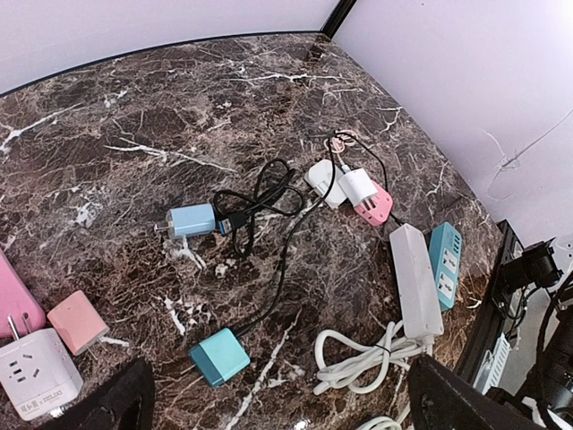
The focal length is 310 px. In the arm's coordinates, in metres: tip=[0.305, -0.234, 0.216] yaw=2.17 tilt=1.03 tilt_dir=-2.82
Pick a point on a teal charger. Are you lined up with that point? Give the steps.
Teal charger: pixel (219, 357)
Going straight down, the gripper lands at: (195, 380)
Gap right in the picture ≈ 0.016 m
Gap up in the picture ≈ 0.023 m
Picture right, in the arm's axes = (cos(yaw), sin(yaw)) = (cos(2.17), sin(2.17)) = (-0.564, 0.826)
Picture up, in the arm's axes = (-sin(yaw), cos(yaw)) = (-0.826, -0.564)
Move = gap right × picture right + gap up × picture up = 0.016 × (-0.564, 0.826) + 0.023 × (-0.826, -0.564) = (-0.028, 0.000) m
Target = tip + move = (0.305, -0.234) + (-0.028, 0.000) = (0.277, -0.234) m
Distance to move = √((-0.028)² + 0.000²) = 0.028 m
Lined up (within 0.02 m)? 0.028 ≥ 0.02, so no
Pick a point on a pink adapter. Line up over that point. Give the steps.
Pink adapter: pixel (21, 311)
Going straight down, the gripper lands at: (195, 380)
Gap right in the picture ≈ -0.166 m
Gap up in the picture ≈ 0.030 m
Picture right, in the arm's axes = (cos(yaw), sin(yaw)) = (cos(2.17), sin(2.17)) = (-0.564, 0.826)
Picture up, in the arm's axes = (-sin(yaw), cos(yaw)) = (-0.826, -0.564)
Move = gap right × picture right + gap up × picture up = -0.166 × (-0.564, 0.826) + 0.030 × (-0.826, -0.564) = (0.069, -0.154) m
Target = tip + move = (0.305, -0.234) + (0.069, -0.154) = (0.374, -0.388) m
Distance to move = √(0.069² + (-0.154)²) = 0.169 m
Already lined up (within 0.02 m)? 0.169 ≥ 0.02, so no
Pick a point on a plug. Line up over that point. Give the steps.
Plug: pixel (185, 221)
Going straight down, the gripper lands at: (195, 380)
Gap right in the picture ≈ -0.030 m
Gap up in the picture ≈ 0.143 m
Picture right, in the arm's axes = (cos(yaw), sin(yaw)) = (cos(2.17), sin(2.17)) = (-0.564, 0.826)
Picture up, in the arm's axes = (-sin(yaw), cos(yaw)) = (-0.826, -0.564)
Move = gap right × picture right + gap up × picture up = -0.030 × (-0.564, 0.826) + 0.143 × (-0.826, -0.564) = (-0.101, -0.105) m
Target = tip + move = (0.305, -0.234) + (-0.101, -0.105) = (0.204, -0.339) m
Distance to move = √((-0.101)² + (-0.105)²) = 0.146 m
Already lined up (within 0.02 m)? 0.146 ≥ 0.02, so no
